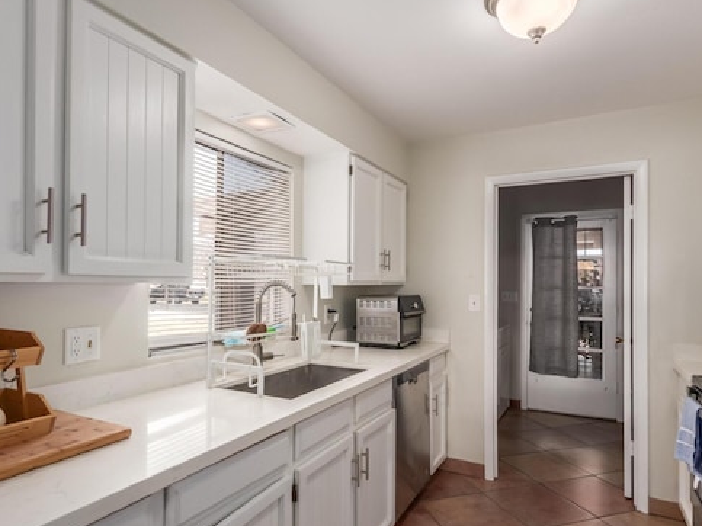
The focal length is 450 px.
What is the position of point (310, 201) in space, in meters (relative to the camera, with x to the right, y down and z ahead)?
(-0.25, -0.37, 2.71)

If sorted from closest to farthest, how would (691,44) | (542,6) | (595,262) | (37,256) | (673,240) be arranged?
1. (37,256)
2. (542,6)
3. (691,44)
4. (673,240)
5. (595,262)

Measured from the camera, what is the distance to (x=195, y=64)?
5.04 ft

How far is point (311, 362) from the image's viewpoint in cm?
235

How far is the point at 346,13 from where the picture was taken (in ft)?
5.81

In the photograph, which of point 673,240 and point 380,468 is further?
point 673,240

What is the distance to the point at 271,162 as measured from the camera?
8.12ft

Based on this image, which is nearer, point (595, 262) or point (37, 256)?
point (37, 256)

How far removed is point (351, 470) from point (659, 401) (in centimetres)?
192

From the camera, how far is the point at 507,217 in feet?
14.4

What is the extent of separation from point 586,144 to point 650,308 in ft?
3.48

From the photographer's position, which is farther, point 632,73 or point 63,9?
point 632,73

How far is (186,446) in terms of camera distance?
43.9 inches

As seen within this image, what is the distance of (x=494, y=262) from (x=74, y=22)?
2595 millimetres

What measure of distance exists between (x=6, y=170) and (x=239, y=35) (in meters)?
1.04

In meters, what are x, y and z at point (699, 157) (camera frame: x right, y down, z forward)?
(1.96, -0.59, 2.54)

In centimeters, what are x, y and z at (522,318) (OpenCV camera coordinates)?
(170, 56, 442)

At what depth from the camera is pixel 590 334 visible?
13.9 ft

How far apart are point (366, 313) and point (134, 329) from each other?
1.58 metres

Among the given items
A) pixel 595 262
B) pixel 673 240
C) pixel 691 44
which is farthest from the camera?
pixel 595 262

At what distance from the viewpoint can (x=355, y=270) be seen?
260 centimetres

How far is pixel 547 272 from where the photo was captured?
4273mm

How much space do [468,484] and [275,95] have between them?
2582 millimetres
